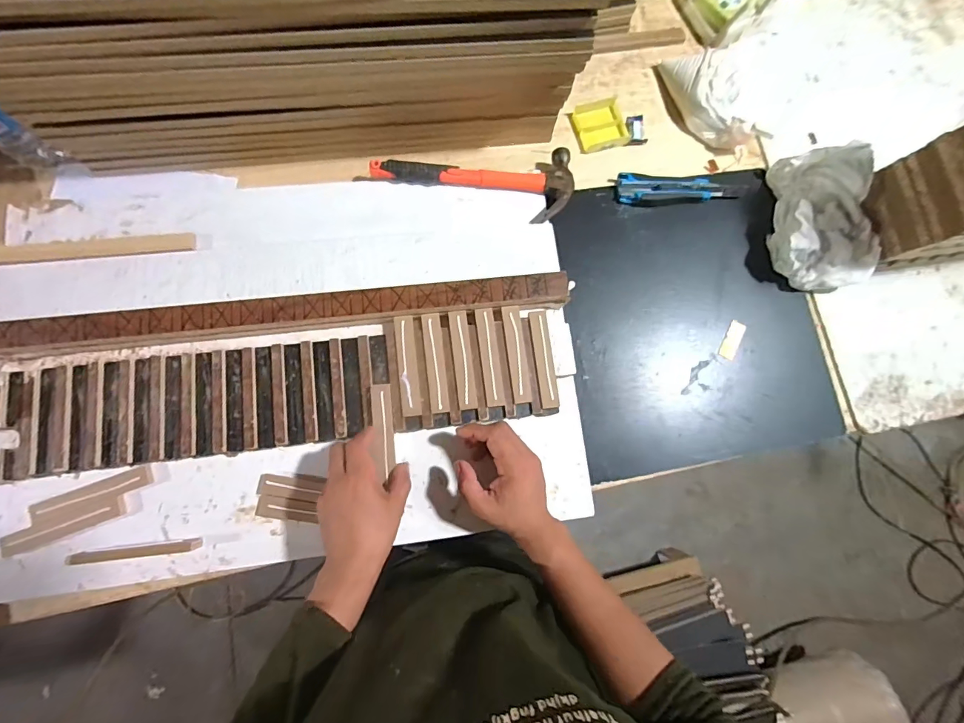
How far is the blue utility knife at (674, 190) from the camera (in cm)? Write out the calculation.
Edge pixels: (614, 188), (748, 188)
Real size across the view ≈ 18.1 cm
Size in the image = 748 − 614 = 134 px
Focal length ≈ 420 px
Depth = focal length × real size ÷ size in the image = 420 × 18.1 ÷ 134 = 56.7 cm
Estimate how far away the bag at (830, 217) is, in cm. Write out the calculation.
Edge pixels: (822, 147), (822, 293)
Real size across the view ≈ 18.7 cm
Size in the image = 293 − 147 = 146 px
Depth = focal length × real size ÷ size in the image = 420 × 18.7 ÷ 146 = 53.8 cm
